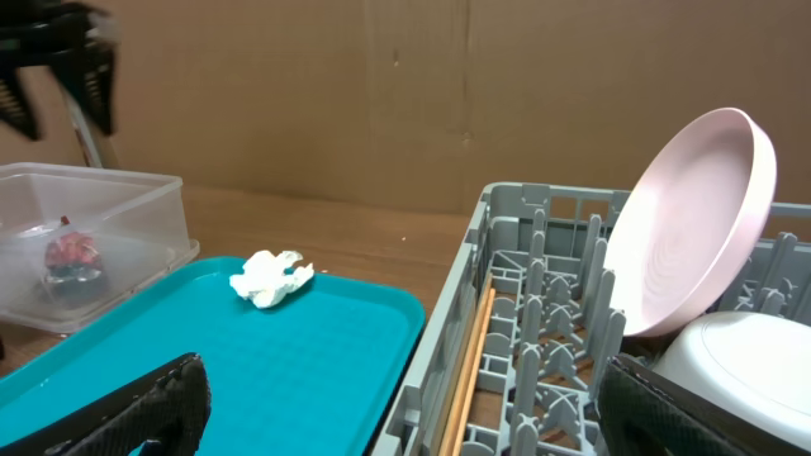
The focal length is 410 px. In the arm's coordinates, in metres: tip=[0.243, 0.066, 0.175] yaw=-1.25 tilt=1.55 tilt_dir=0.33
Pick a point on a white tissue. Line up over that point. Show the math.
White tissue: at (262, 285)
Spot straight below the gripper: below the image
Gap right in the image ≈ -0.148 m
Gap up in the image ≈ 0.279 m
Image right, in the arm's axes = (cos(yaw), sin(yaw)) = (cos(-1.25), sin(-1.25)) = (0.315, -0.949)
Image up, in the arm's axes = (-sin(yaw), cos(yaw)) = (0.949, 0.315)
Move = gap right × image right + gap up × image up = -0.148 × (0.315, -0.949) + 0.279 × (0.949, 0.315) = (0.218, 0.228) m
Goal = tip + move = (0.243, 0.066) + (0.218, 0.228) = (0.461, 0.294) m
Length of the move = √(0.218² + 0.228²) = 0.315 m
Lined up already (within 0.02 m)? 0.315 ≥ 0.02, so no
